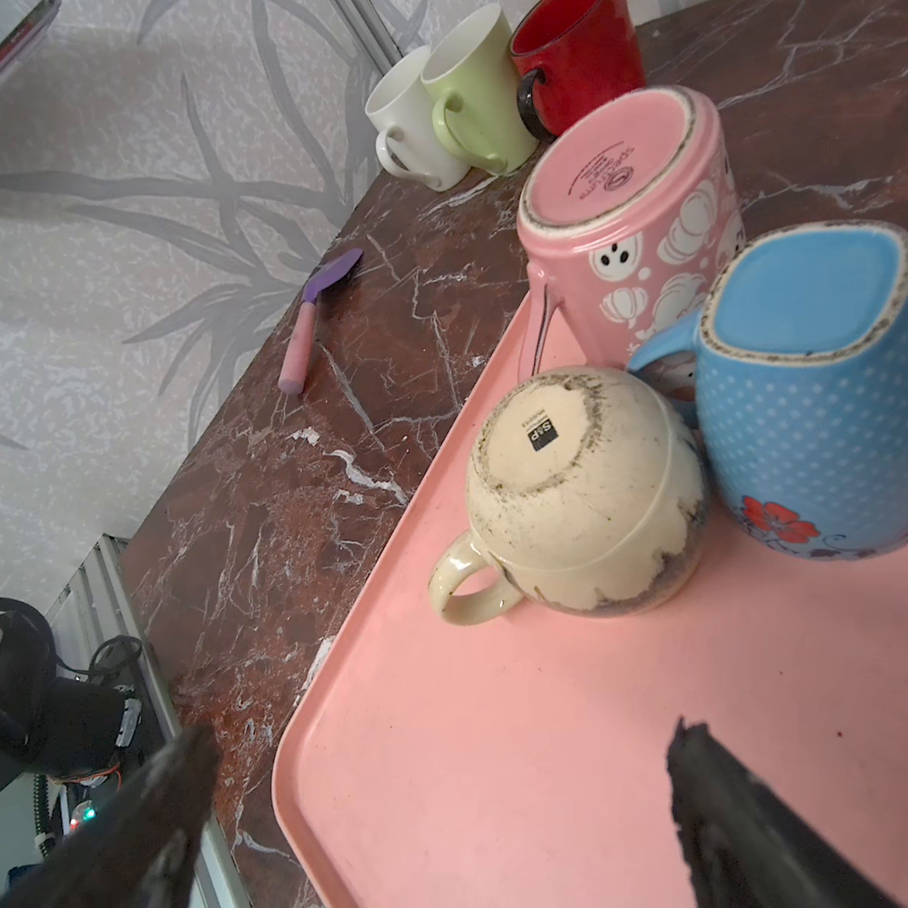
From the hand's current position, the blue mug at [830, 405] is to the right.
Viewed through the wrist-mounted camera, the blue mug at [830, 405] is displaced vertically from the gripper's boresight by 34 millimeters up.
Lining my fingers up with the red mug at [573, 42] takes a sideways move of 106 millimeters to the right.
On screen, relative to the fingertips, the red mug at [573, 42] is higher.
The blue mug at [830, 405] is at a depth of 146 millimeters.
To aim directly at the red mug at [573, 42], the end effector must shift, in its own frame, up.
